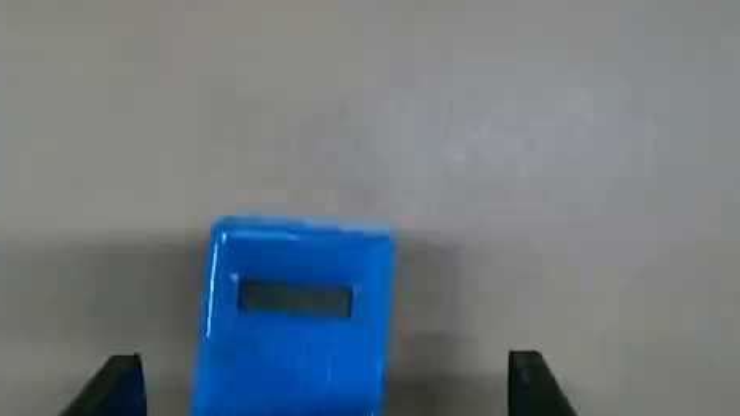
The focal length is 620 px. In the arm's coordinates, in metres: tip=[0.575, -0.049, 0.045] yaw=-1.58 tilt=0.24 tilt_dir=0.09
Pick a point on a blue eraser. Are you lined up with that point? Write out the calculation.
Blue eraser: at (292, 354)
Spot straight below the gripper: (333, 354)
Gap right in the image ≈ -0.011 m
Gap up in the image ≈ 0.000 m
Image right, in the arm's axes = (cos(yaw), sin(yaw)) = (cos(-1.58), sin(-1.58)) = (-0.009, -1.000)
Image up, in the arm's axes = (-sin(yaw), cos(yaw)) = (1.000, -0.009)
Move = gap right × image right + gap up × image up = -0.011 × (-0.009, -1.000) + 0.000 × (1.000, -0.009) = (0.000, 0.011) m
New position = tip + move = (0.575, -0.049) + (0.000, 0.011) = (0.575, -0.038) m
Distance to move = √(0.000² + 0.011²) = 0.011 m
Lined up (within 0.02 m)? 0.011 < 0.02, so yes
